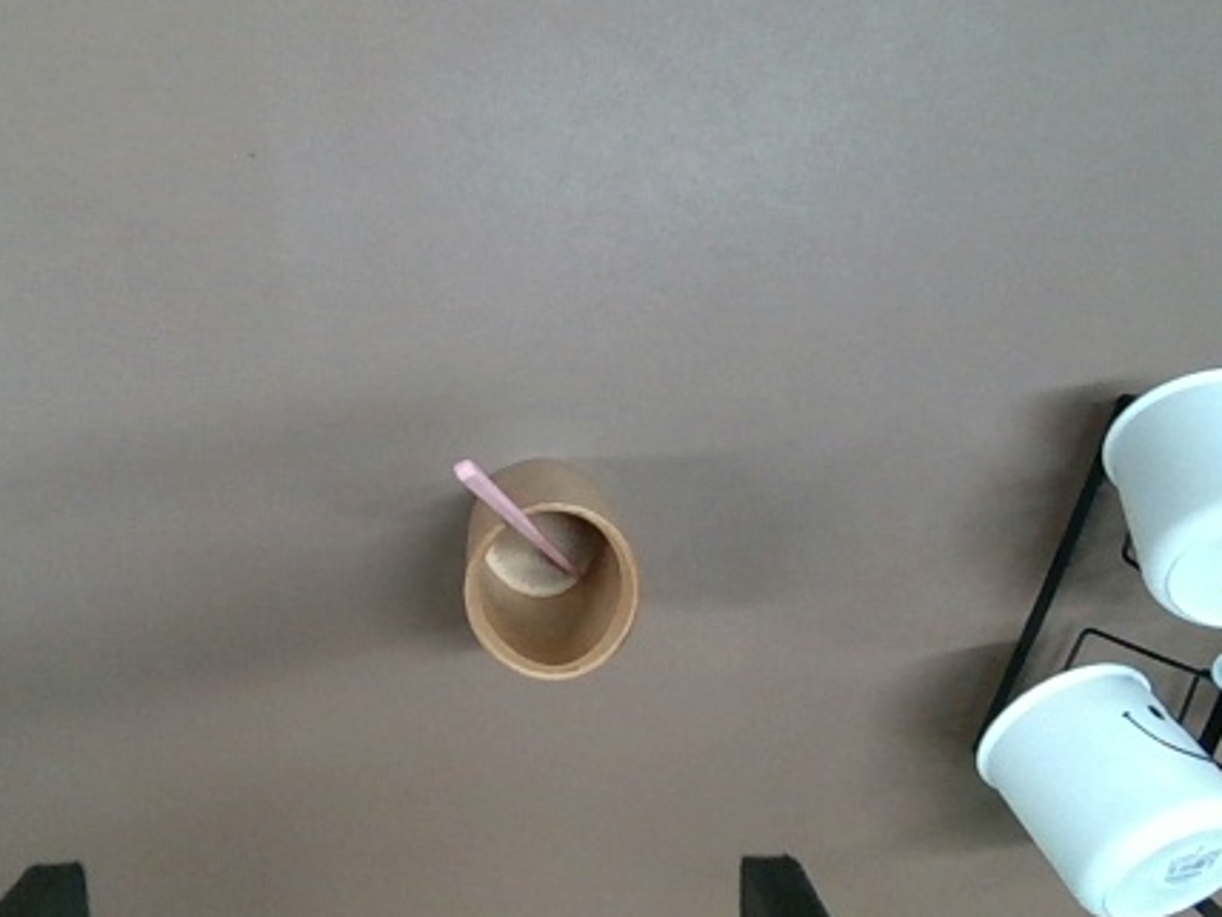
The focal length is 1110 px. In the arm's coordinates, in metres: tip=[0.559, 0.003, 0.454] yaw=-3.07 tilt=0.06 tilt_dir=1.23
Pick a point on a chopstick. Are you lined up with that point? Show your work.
Chopstick: pixel (515, 518)
Where the gripper would land: (484, 437)
Error right in the image ≈ 0.016 m
Error up in the image ≈ -0.021 m
Image right, in the arm's axes = (cos(yaw), sin(yaw)) = (cos(-3.07), sin(-3.07)) = (-0.997, -0.072)
Image up, in the arm's axes = (-sin(yaw), cos(yaw)) = (0.072, -0.997)
Move = error right · image right + error up · image up = 0.016 · (-0.997, -0.072) + (-0.021) · (0.072, -0.997) = (-0.017, 0.020) m
Target = tip + move = (0.559, 0.003) + (-0.017, 0.020) = (0.542, 0.023) m
Distance to move = √((-0.017)² + 0.020²) = 0.026 m
Lined up (within 0.02 m)? 0.026 ≥ 0.02, so no
